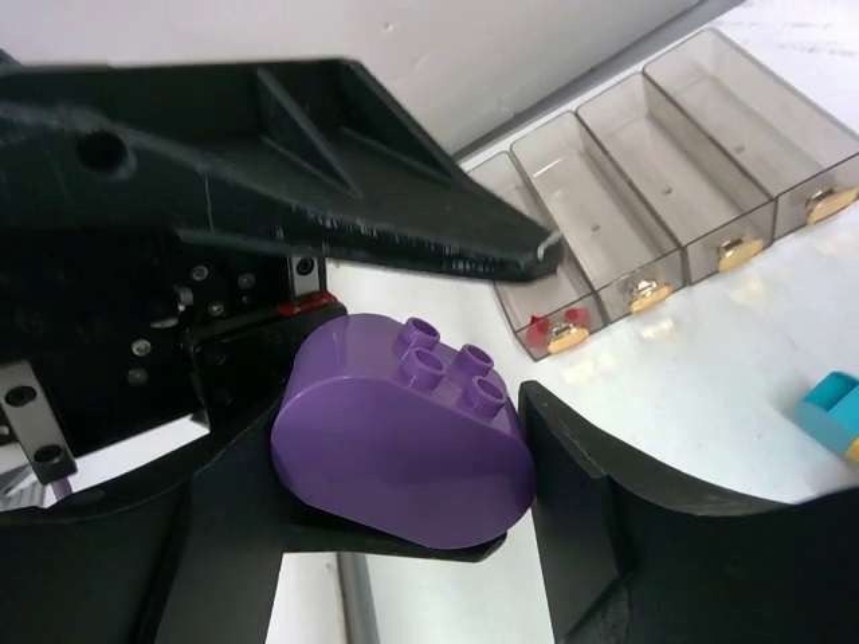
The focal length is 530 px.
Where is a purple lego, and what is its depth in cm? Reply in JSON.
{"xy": [397, 439], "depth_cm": 11.4}
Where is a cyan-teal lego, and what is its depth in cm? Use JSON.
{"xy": [827, 412], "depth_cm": 34.4}
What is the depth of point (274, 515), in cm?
11.5
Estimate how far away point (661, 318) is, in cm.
48.6
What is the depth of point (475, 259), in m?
0.09
